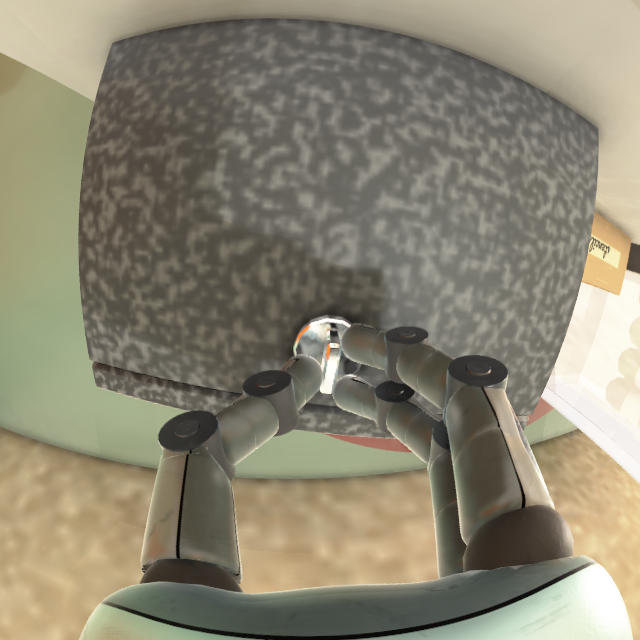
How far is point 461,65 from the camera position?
0.320 feet

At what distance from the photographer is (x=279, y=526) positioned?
0.521 meters

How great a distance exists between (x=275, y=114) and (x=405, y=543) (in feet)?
2.381

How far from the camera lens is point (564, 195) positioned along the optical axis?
0.383 feet

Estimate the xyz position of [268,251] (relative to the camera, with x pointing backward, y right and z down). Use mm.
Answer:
(-131, -23, -31)

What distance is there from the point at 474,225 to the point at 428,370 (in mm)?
85

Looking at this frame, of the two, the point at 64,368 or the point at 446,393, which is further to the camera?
the point at 64,368

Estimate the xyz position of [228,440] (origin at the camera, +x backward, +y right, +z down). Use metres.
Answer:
(-0.081, -0.027, 0.036)

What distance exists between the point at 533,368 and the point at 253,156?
0.196m

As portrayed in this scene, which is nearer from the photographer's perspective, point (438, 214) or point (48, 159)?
point (438, 214)

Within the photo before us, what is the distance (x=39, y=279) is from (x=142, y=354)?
52.8cm

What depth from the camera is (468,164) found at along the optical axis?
11.6cm

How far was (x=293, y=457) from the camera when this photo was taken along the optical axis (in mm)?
633

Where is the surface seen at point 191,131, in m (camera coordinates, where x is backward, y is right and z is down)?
(-0.111, -0.060, -0.089)

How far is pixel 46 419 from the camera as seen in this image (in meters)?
0.497

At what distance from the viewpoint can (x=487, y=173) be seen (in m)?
0.117

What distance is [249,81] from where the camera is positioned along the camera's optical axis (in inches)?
4.08

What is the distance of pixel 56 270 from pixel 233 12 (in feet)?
1.845

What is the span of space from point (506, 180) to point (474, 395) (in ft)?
0.386

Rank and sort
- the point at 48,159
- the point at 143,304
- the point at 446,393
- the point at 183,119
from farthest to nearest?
the point at 48,159 → the point at 143,304 → the point at 183,119 → the point at 446,393

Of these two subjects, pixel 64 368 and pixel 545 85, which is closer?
pixel 545 85

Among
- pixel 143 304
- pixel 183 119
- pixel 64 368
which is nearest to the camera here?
pixel 183 119

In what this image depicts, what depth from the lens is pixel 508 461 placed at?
0.041m
